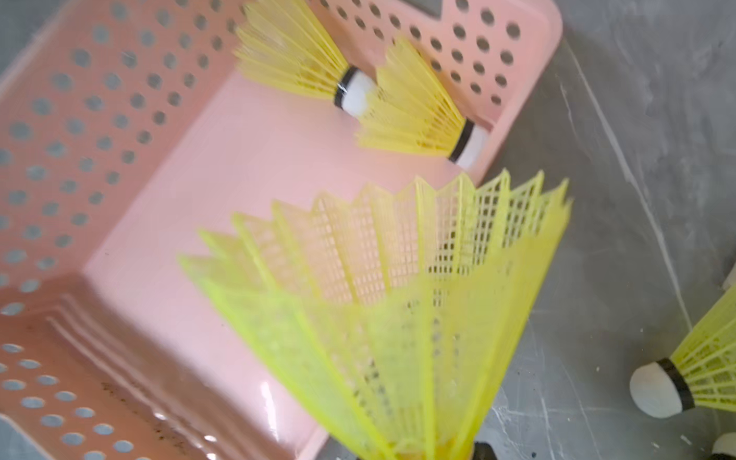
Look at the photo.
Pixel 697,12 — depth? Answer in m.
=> 0.235
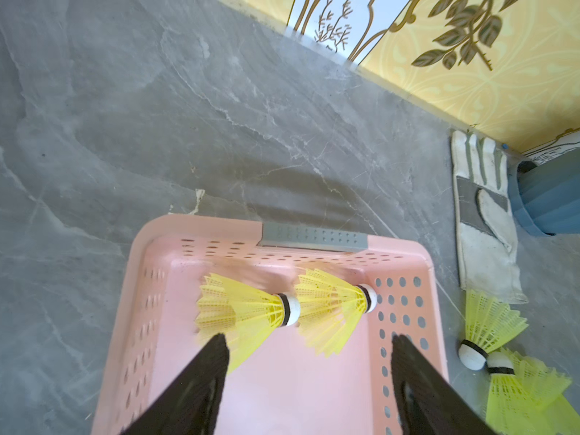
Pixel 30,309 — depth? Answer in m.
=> 0.172
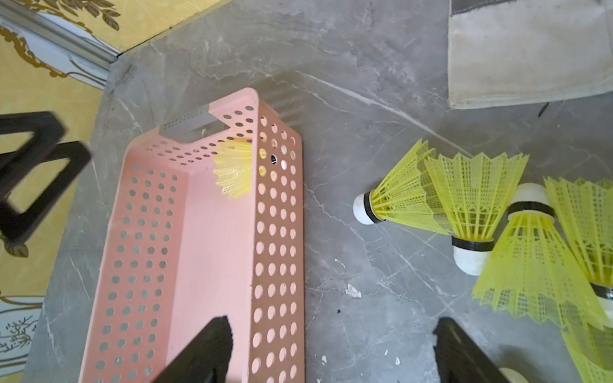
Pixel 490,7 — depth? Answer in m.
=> 0.237
